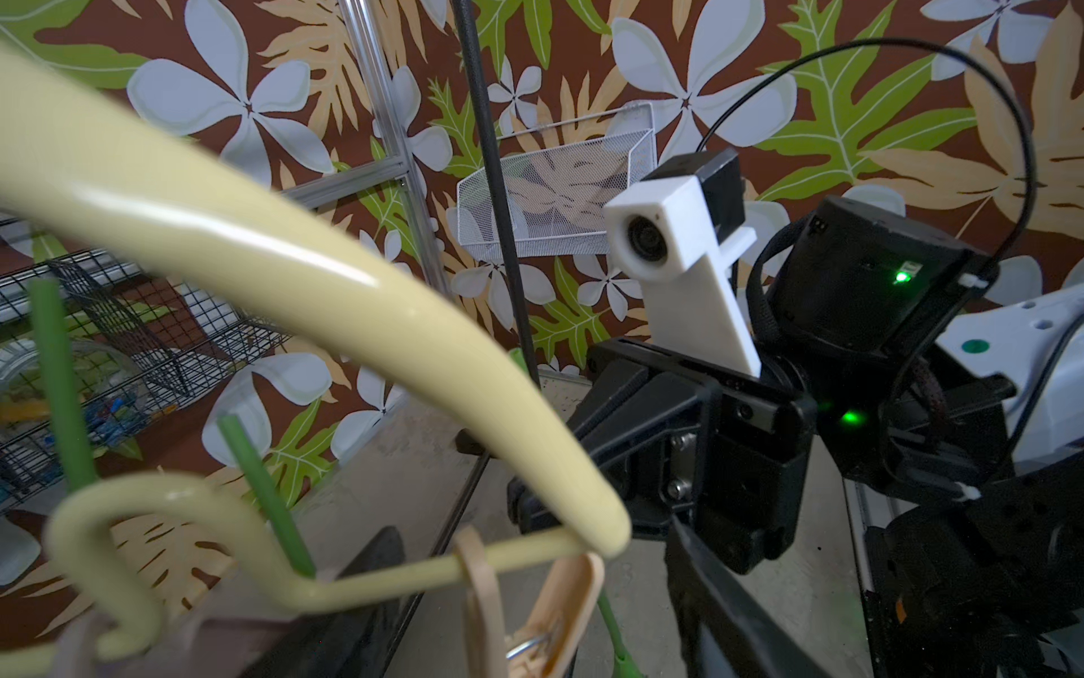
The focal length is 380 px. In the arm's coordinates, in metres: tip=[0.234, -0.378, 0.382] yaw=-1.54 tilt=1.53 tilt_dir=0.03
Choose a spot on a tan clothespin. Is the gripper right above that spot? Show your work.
Tan clothespin: pixel (536, 653)
Going straight down, the gripper lands at: (543, 571)
Error right in the picture ~ -0.005 m
Error up in the picture ~ -0.010 m
Picture right, in the arm's axes = (cos(yaw), sin(yaw)) = (cos(-1.54), sin(-1.54)) = (0.031, -1.000)
Picture up, in the arm's axes = (-sin(yaw), cos(yaw)) = (1.000, 0.031)
Move = error right * picture right + error up * picture up = -0.005 * (0.031, -1.000) + (-0.010) * (1.000, 0.031) = (-0.010, 0.005) m
New position = tip + move = (0.234, -0.378) + (-0.010, 0.005) = (0.224, -0.373) m
Distance to move = sqrt((-0.010)**2 + 0.005**2) = 0.011 m
Lined up (within 0.02 m)? 0.011 < 0.02, so yes
